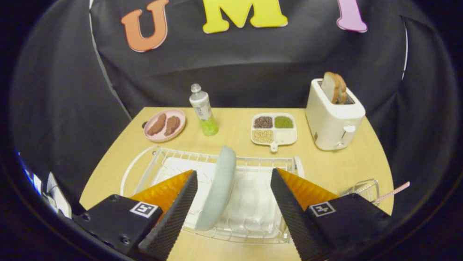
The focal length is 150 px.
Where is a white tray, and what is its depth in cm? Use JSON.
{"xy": [273, 129], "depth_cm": 55.7}
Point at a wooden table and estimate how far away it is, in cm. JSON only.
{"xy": [344, 165], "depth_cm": 36.8}
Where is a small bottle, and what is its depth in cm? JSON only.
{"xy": [202, 109], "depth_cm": 48.6}
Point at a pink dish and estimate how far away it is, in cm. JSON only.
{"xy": [165, 125], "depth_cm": 63.1}
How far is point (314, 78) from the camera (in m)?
0.611
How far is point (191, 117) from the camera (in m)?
0.689
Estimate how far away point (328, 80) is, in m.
0.438
